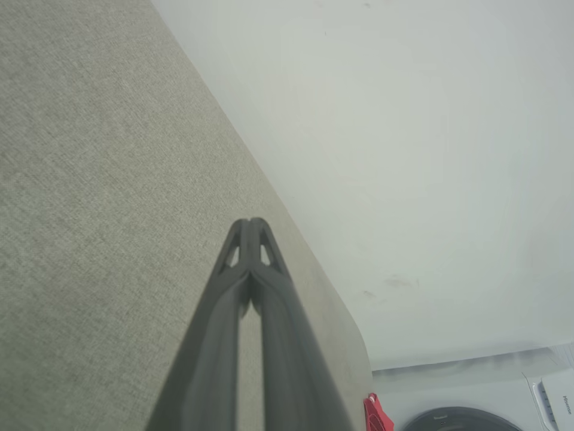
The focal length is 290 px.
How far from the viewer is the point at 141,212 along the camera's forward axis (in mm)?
198

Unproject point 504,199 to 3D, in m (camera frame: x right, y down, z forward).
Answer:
(0.515, -0.040, 0.723)

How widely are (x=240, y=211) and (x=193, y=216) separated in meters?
0.085

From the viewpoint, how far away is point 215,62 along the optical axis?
1.790 feet

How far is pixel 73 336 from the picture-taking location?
14.0 cm

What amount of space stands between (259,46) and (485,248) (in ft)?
2.510

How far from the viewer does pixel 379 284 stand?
3.023ft

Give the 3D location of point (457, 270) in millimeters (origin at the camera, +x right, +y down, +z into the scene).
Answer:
(486, 156, 874)

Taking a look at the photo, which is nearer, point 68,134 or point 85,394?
point 85,394

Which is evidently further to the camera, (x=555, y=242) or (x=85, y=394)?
(x=555, y=242)

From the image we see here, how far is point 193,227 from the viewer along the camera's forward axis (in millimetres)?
244

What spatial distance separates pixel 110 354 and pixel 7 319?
54 mm

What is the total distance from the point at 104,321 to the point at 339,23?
56.3 centimetres

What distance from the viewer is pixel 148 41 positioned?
0.284 m

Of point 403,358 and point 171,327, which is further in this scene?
point 403,358

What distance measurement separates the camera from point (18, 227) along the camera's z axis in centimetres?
12.8

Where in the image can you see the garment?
[375,415]

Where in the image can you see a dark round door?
(460, 421)

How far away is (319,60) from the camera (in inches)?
21.33
